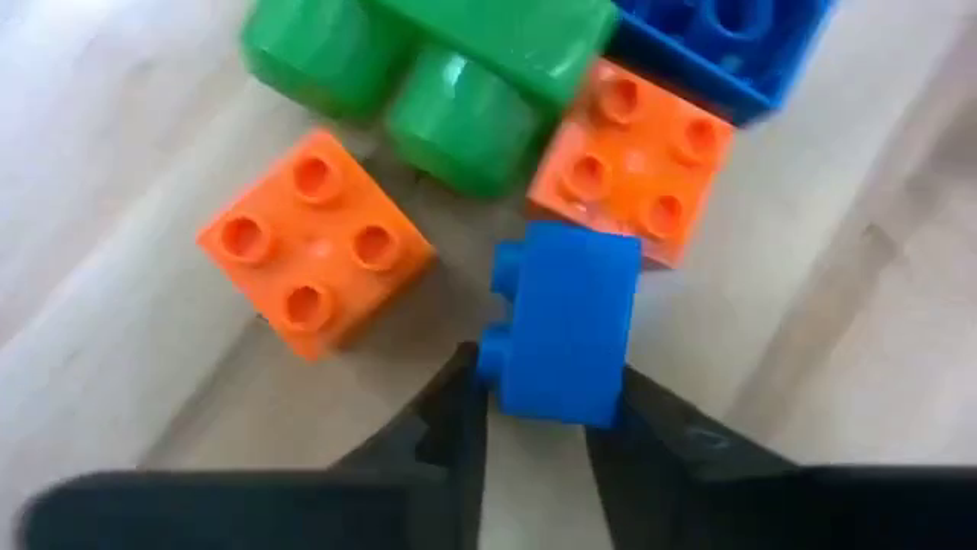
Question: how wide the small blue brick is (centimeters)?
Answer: 1.9 cm

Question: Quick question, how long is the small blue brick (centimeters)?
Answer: 3.0 cm

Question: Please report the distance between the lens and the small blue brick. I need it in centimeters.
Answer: 7.7 cm

